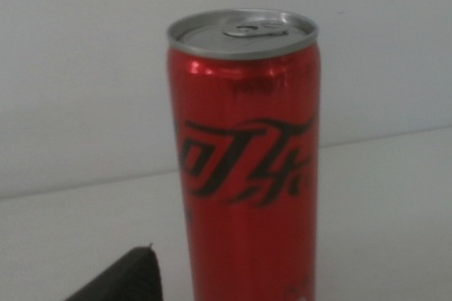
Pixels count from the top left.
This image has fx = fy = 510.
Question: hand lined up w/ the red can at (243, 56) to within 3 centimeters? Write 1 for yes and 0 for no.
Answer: 0

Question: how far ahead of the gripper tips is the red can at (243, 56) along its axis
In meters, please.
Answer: ~0.063 meters

